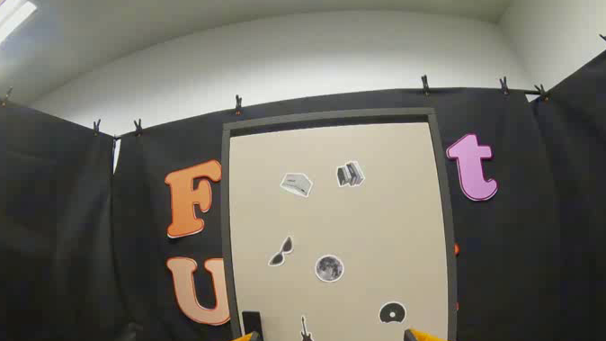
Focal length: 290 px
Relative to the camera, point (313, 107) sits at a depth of 118 cm.
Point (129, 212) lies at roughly 116 cm from the camera.
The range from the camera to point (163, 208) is 114 cm.
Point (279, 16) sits 183 cm from the camera.
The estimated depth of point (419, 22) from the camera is 165 cm.
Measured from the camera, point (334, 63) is 158 cm away.
